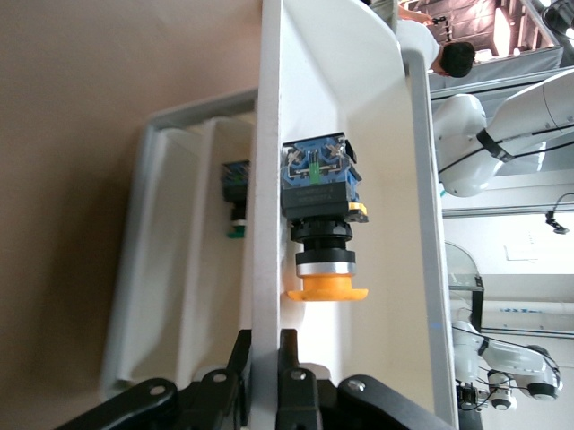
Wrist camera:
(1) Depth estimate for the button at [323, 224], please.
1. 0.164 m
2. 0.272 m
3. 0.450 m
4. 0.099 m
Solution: 1
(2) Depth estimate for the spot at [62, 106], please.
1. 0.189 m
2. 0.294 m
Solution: 2
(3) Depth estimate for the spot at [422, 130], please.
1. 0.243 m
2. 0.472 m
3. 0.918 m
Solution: 1
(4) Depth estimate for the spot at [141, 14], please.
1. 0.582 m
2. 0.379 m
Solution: 2
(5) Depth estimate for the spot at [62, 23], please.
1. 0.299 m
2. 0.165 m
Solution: 1
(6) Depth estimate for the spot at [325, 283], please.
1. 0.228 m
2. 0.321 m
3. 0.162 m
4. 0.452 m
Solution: 3
